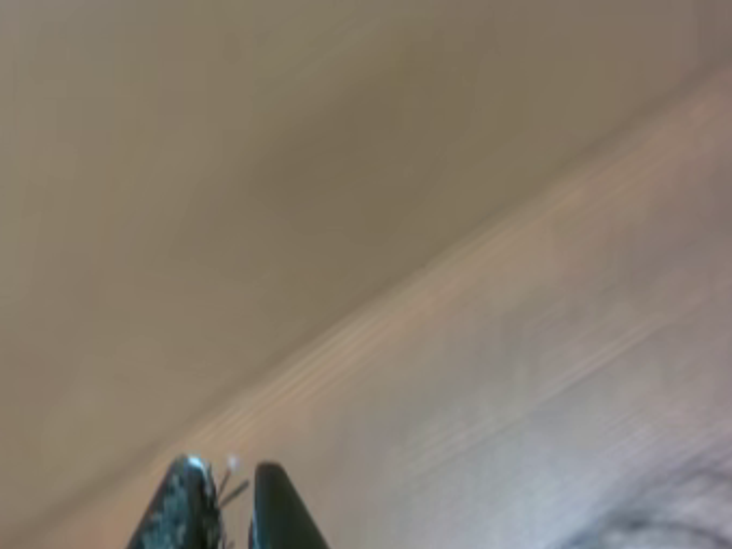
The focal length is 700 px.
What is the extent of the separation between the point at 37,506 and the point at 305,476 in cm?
27.6

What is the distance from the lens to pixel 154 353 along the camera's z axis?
1.939ft

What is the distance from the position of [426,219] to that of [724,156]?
24.8 centimetres

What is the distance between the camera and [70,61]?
389 mm

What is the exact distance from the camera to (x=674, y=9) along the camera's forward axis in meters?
0.609

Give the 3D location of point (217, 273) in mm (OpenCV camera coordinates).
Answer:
(-122, -1, 563)

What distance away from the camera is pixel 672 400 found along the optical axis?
55.3 centimetres

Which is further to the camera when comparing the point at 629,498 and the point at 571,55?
the point at 571,55

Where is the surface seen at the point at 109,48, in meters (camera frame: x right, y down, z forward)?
(-0.154, -0.136, 0.396)

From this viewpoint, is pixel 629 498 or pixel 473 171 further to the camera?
pixel 473 171

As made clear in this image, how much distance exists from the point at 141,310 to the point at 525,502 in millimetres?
327

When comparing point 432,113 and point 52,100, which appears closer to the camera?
point 52,100

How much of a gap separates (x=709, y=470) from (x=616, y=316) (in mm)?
128

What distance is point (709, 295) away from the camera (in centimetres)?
58.2

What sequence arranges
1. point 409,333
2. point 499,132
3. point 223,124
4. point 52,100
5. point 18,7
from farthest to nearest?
point 409,333
point 499,132
point 223,124
point 52,100
point 18,7

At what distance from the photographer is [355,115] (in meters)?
0.523

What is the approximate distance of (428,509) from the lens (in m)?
0.573

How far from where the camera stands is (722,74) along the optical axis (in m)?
0.676

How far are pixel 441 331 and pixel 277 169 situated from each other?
0.222 metres

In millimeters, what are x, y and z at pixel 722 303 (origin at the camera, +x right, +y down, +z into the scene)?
(262, 21, 577)

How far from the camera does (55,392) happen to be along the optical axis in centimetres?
56.6

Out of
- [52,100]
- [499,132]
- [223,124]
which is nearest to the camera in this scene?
[52,100]

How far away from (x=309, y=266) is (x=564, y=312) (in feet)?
0.700
